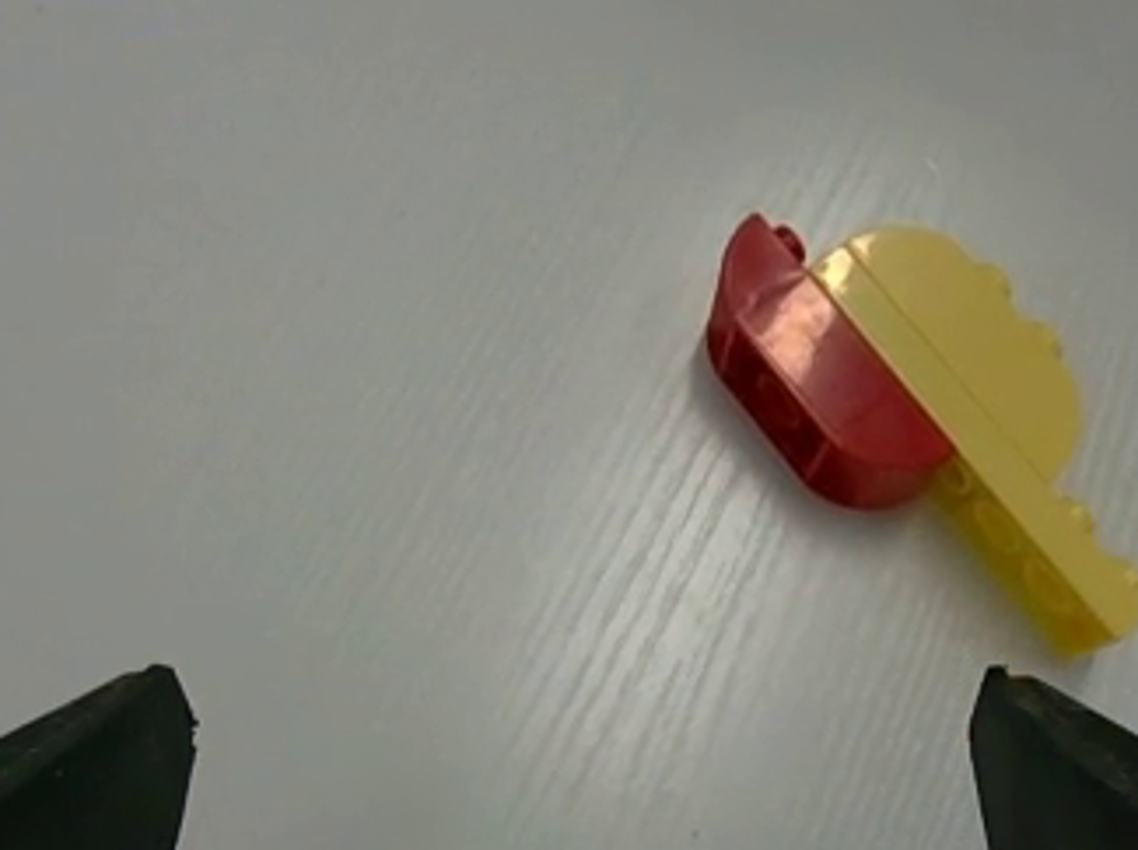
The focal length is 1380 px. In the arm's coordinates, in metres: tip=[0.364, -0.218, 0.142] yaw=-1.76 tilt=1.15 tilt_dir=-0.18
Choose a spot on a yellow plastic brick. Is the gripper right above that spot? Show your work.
Yellow plastic brick: pixel (1003, 438)
Spot straight below the gripper: (610, 819)
Offset right in the image ≈ 0.076 m
Offset up in the image ≈ 0.069 m
Image right, in the arm's axes = (cos(yaw), sin(yaw)) = (cos(-1.76), sin(-1.76)) = (-0.188, -0.982)
Image up, in the arm's axes = (-sin(yaw), cos(yaw)) = (0.982, -0.188)
Move = offset right · image right + offset up · image up = 0.076 · (-0.188, -0.982) + 0.069 · (0.982, -0.188) = (0.053, -0.088) m
Target = tip + move = (0.364, -0.218) + (0.053, -0.088) = (0.417, -0.306) m
Distance to move = √(0.053² + (-0.088)²) = 0.103 m
Lined up (within 0.02 m)? 0.103 ≥ 0.02, so no
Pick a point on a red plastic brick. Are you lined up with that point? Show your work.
Red plastic brick: pixel (807, 369)
Spot straight below the gripper: (610, 819)
Offset right in the image ≈ 0.039 m
Offset up in the image ≈ 0.083 m
Image right, in the arm's axes = (cos(yaw), sin(yaw)) = (cos(-1.76), sin(-1.76)) = (-0.188, -0.982)
Image up, in the arm's axes = (-sin(yaw), cos(yaw)) = (0.982, -0.188)
Move = offset right · image right + offset up · image up = 0.039 · (-0.188, -0.982) + 0.083 · (0.982, -0.188) = (0.074, -0.054) m
Target = tip + move = (0.364, -0.218) + (0.074, -0.054) = (0.438, -0.272) m
Distance to move = √(0.074² + (-0.054)²) = 0.092 m
Lined up (within 0.02 m)? 0.092 ≥ 0.02, so no
